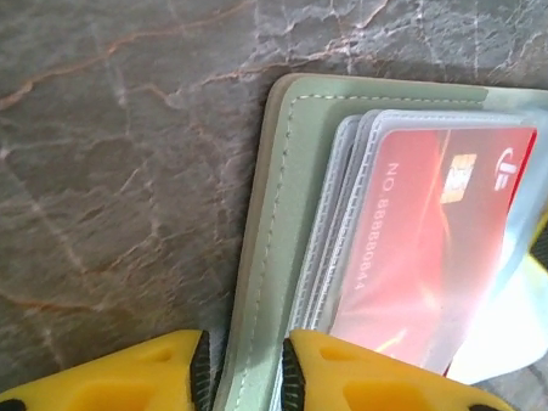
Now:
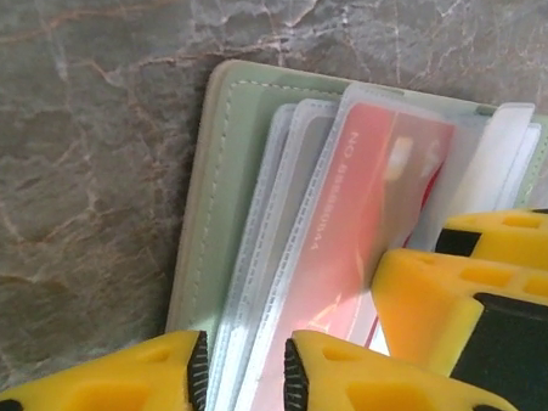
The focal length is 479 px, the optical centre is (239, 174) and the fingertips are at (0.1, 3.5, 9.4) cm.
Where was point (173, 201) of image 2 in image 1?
[237, 220]
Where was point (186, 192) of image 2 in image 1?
[247, 213]
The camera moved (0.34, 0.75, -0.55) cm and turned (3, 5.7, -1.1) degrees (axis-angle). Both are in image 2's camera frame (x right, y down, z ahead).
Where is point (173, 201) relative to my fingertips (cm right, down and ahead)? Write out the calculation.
Match in image 1: (237, 220)
Lens distortion: small
With the camera's turn undone = (237, 220) rotated by (-3, -5.7, 1.1) degrees = (188, 245)
Shift in y = 245 - 201 = 44 px
Pixels from centre = 245 - 174 = 71 px
Depth = (focal length · move down - pixels from centre · move ahead) / shift = (479 · 0.75 - 71 · (-0.55)) / 44 = (359.25 - (-39.05)) / 44 = 398.3 / 44 = 9.1 cm
Right of the camera = (x - centre x) · depth / focal length = (173 - 239) · 9.1 / 479 = -1.3 cm
Down from the camera = (y - centre y) · depth / focal length = (201 - 174) · 9.1 / 479 = 0.5 cm
Offset = (right, down, depth) - fingertips = (-1.3, 0.5, 9.1) - (0.1, 3.5, 9.4) = (-1.4, -3.0, -0.3) cm
Between the fingers? no
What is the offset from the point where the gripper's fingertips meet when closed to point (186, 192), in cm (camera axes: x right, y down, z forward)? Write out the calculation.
Match in image 1: (247, 213)
Lens distortion: small
With the camera's turn undone = (247, 213) rotated by (-3, -5.7, 1.1) degrees = (198, 238)
Shift in y = 238 - 192 = 46 px
Pixels from centre = 238 - 174 = 64 px
Depth = (focal length · move down - pixels from centre · move ahead) / shift = (479 · 0.75 - 64 · (-0.55)) / 46 = (359.25 - (-35.2)) / 46 = 394.45 / 46 = 8.6 cm
Right of the camera = (x - centre x) · depth / focal length = (186 - 239) · 8.6 / 479 = -1.0 cm
Down from the camera = (y - centre y) · depth / focal length = (192 - 174) · 8.6 / 479 = 0.3 cm
Offset = (right, down, depth) - fingertips = (-1.0, 0.3, 8.6) - (0.1, 3.5, 9.4) = (-1.1, -3.2, -0.8) cm
Between the fingers? no
